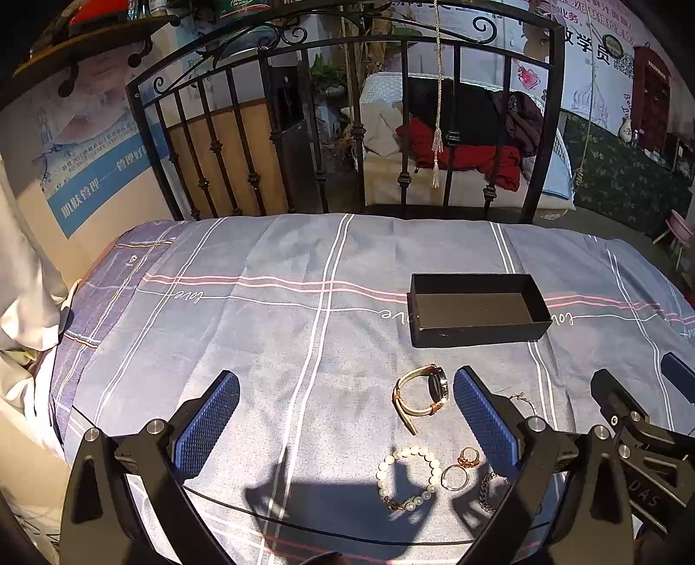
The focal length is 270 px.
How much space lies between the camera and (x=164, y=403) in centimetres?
27.9

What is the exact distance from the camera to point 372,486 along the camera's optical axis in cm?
21.4

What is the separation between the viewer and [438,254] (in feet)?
1.442

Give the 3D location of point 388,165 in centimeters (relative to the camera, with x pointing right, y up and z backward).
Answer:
(18.5, 56.9, -108.9)

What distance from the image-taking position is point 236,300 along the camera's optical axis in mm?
398

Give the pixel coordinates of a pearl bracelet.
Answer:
[407,476]

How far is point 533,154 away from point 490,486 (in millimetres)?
1398

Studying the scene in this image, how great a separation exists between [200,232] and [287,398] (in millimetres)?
472

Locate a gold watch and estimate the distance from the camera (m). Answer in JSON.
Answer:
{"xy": [420, 393], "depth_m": 0.288}

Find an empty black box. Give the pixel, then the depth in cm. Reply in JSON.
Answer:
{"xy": [478, 309], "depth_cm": 36.4}

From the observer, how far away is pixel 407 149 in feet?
1.853

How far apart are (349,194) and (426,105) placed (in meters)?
0.765

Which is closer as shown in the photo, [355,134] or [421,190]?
[355,134]

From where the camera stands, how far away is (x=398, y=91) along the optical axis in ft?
3.724

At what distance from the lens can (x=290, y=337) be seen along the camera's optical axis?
0.352 m

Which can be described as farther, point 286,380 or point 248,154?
point 248,154

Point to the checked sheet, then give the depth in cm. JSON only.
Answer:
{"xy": [261, 330], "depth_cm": 35.8}

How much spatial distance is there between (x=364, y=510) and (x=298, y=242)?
43.4 centimetres

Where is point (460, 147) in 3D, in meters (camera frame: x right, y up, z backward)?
(0.507, 0.652, -0.986)

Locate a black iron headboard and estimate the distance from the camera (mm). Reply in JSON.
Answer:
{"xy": [360, 132], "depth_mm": 557}

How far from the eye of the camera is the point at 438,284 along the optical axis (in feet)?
1.228

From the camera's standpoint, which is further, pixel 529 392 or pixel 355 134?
pixel 355 134
